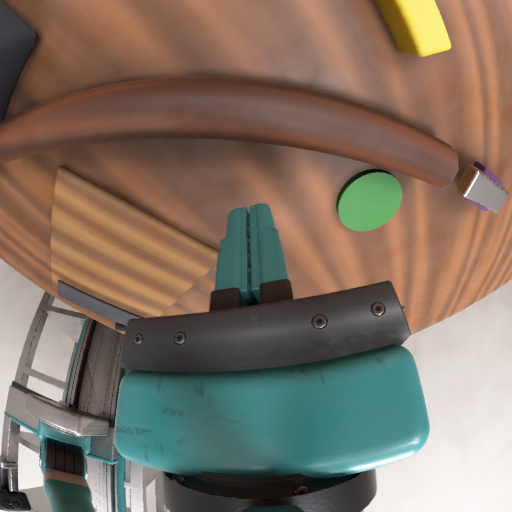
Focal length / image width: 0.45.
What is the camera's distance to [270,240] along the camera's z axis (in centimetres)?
9.5

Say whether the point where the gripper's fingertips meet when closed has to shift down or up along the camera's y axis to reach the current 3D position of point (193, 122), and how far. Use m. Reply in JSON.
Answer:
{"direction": "up", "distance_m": 0.049}

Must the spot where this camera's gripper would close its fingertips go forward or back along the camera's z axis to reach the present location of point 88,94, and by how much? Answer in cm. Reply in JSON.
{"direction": "back", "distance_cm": 5.4}

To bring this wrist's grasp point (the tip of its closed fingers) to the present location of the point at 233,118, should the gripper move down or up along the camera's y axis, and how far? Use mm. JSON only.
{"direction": "up", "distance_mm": 50}

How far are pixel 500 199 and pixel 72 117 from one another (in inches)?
13.21

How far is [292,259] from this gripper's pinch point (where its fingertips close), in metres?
0.101

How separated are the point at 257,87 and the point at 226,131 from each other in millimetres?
27

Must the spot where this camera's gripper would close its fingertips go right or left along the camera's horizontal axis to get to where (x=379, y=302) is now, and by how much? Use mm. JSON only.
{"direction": "right", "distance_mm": 36}

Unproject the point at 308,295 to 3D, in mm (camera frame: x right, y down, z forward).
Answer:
(65, 49, 276)

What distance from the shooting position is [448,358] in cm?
123.6

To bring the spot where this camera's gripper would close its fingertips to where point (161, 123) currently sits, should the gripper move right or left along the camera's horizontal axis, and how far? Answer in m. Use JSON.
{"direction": "left", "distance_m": 0.045}

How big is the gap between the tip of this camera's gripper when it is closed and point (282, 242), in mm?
78

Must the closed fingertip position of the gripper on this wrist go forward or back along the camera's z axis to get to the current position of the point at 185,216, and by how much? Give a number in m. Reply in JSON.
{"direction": "forward", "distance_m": 0.047}

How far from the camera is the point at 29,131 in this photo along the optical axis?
73 millimetres

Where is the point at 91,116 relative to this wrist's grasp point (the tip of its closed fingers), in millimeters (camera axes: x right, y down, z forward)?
(-84, -57, -51)

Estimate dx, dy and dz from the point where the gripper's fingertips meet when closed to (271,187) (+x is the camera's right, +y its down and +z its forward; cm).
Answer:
(1.1, -3.6, 3.1)

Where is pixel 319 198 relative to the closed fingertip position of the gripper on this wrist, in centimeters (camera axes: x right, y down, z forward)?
(5.0, -3.1, 3.9)

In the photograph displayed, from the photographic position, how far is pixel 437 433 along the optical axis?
948 mm

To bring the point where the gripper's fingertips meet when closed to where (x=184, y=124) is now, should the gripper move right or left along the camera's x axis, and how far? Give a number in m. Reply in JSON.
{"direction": "left", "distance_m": 0.034}

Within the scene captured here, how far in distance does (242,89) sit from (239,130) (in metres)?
0.021
